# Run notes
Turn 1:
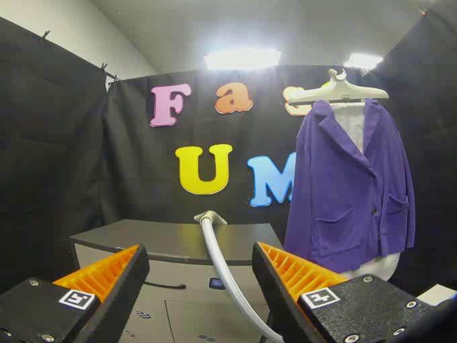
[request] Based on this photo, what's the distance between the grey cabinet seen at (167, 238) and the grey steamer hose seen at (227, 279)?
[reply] approximately 24.5 centimeters
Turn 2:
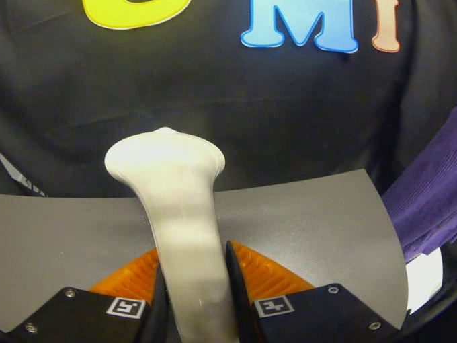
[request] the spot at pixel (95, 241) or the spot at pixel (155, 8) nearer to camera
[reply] the spot at pixel (95, 241)
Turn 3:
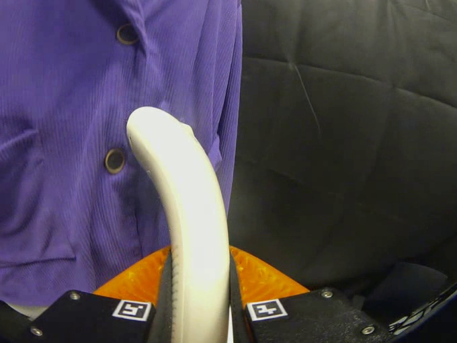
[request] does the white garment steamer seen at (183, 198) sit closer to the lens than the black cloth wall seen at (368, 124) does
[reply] yep
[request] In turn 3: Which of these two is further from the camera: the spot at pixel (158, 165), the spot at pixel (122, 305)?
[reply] the spot at pixel (158, 165)
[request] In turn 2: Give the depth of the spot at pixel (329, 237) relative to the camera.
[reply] approximately 18.6 centimeters
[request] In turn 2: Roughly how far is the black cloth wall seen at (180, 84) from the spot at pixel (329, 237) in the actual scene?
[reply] approximately 51.9 centimeters
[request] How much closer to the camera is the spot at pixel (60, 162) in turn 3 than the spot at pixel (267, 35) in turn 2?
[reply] 32.2 centimeters
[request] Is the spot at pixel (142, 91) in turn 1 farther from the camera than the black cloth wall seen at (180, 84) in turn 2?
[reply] yep
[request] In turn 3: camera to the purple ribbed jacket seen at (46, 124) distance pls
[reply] approximately 11.5 centimeters
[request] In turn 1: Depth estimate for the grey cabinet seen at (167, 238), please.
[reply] approximately 54.3 centimeters
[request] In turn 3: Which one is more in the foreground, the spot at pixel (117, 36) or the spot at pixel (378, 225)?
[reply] the spot at pixel (117, 36)
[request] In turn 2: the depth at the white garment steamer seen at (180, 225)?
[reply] approximately 12.8 centimeters
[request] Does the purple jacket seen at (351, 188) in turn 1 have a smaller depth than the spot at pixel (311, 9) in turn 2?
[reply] nope
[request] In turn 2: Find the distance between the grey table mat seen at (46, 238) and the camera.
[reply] approximately 16.0 centimeters
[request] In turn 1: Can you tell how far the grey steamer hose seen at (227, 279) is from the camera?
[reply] approximately 36.0 centimeters
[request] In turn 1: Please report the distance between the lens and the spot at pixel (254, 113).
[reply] approximately 124.4 centimeters
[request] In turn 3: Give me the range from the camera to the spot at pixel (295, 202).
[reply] approximately 65.6 centimeters
